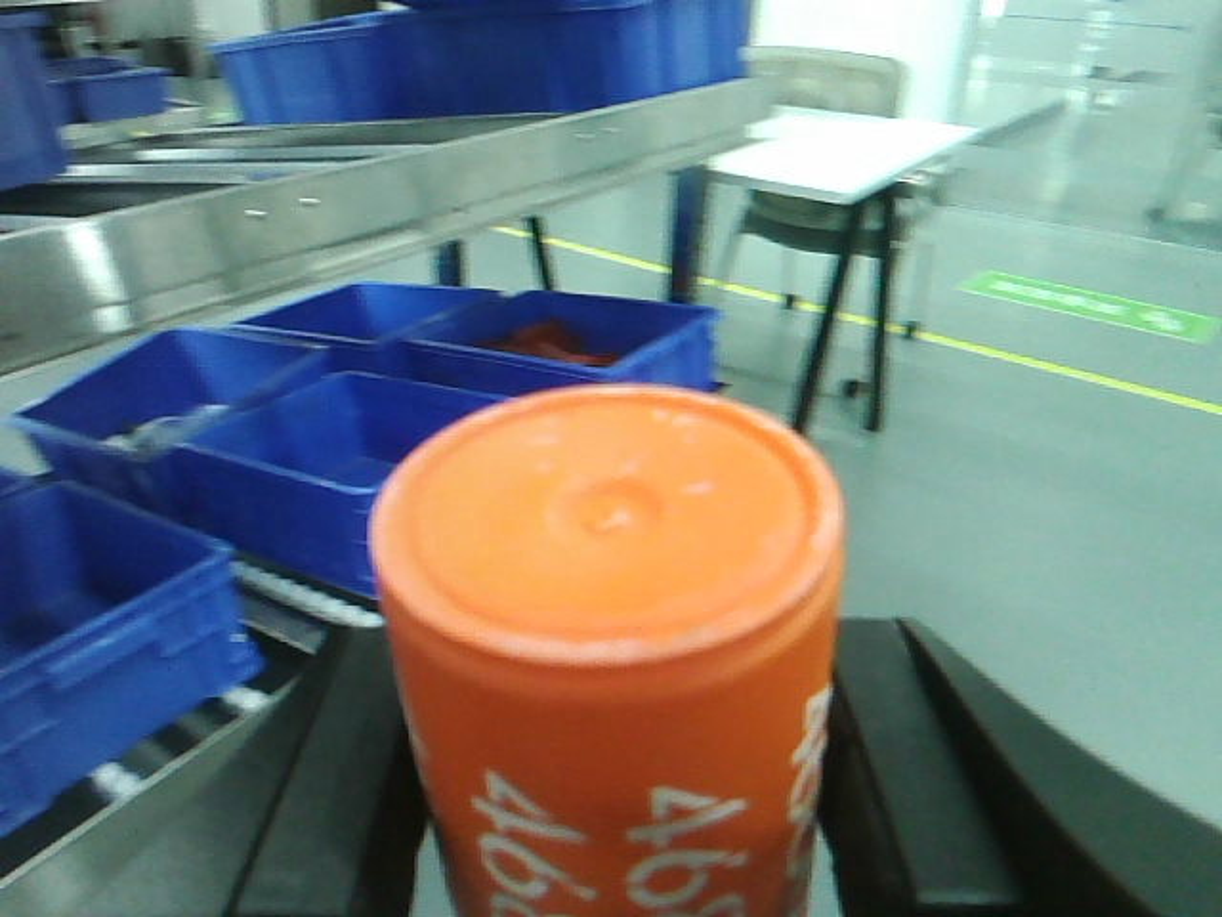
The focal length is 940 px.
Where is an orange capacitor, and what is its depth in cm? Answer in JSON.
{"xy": [611, 629], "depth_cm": 7.5}
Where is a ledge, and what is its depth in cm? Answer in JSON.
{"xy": [380, 201], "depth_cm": 88.9}
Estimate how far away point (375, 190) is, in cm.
88.2
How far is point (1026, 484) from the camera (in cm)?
223.3
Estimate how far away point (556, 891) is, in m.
0.086
